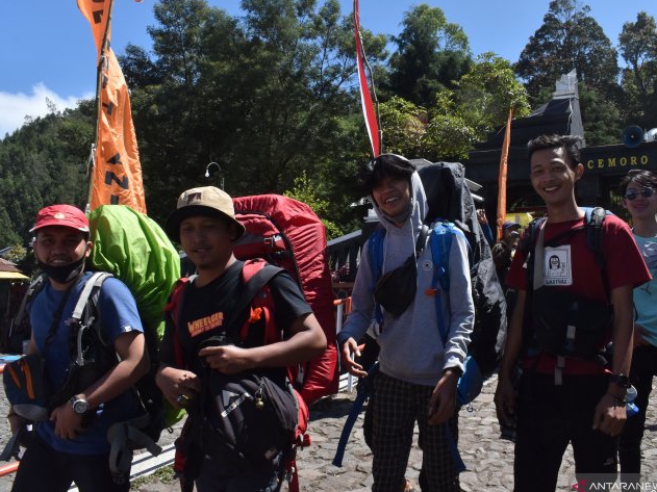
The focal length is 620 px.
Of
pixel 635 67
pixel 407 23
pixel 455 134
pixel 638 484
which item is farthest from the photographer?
pixel 635 67

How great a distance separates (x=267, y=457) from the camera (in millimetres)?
2157

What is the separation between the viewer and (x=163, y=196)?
2668 centimetres

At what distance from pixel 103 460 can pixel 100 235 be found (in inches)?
38.0

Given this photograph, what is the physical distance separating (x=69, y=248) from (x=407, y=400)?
1.63 meters

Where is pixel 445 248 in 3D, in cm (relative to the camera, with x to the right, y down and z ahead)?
(53, 1, 281)

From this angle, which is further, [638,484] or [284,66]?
[284,66]

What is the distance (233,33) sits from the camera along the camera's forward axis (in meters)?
25.5

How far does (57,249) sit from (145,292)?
40cm

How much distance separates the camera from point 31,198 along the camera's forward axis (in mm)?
78255

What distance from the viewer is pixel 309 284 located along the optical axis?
2.82 meters

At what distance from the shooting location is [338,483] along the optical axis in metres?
4.26

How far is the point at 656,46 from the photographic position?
55.4 metres

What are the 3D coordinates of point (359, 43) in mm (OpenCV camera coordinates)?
(367, -2378, 7275)

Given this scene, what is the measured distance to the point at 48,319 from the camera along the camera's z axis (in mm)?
2624

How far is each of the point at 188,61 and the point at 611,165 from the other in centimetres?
1832

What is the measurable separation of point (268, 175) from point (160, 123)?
5.12m

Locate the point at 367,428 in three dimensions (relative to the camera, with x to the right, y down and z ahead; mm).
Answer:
(199, 938, 3191)

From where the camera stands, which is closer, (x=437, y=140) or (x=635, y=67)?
(x=437, y=140)

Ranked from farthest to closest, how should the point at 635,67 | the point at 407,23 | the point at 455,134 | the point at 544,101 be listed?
the point at 635,67, the point at 544,101, the point at 407,23, the point at 455,134

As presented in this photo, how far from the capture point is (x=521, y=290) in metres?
2.75

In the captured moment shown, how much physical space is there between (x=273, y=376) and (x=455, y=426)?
1.24m

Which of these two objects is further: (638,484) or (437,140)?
(437,140)
